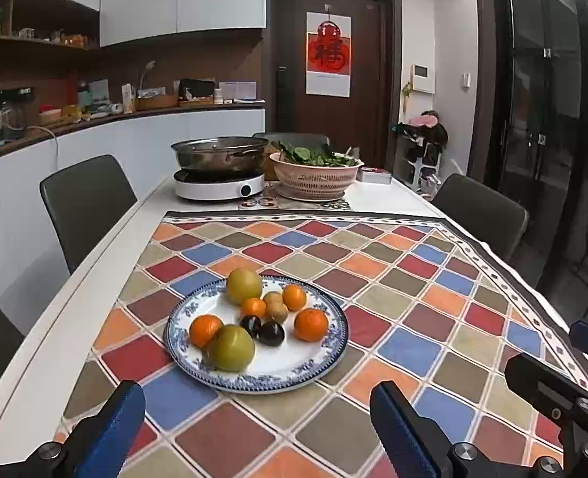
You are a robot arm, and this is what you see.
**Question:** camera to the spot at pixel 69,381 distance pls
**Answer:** 0.27 m

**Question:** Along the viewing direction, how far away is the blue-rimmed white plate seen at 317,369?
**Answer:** 0.31 m

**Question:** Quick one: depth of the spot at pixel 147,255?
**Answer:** 0.55 m

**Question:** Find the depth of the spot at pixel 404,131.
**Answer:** 2.11 m

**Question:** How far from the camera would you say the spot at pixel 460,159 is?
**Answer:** 1.89 m

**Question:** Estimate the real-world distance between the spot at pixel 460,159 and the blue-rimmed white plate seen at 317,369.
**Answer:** 2.01 m

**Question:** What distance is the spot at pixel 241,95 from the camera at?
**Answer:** 1.99 m

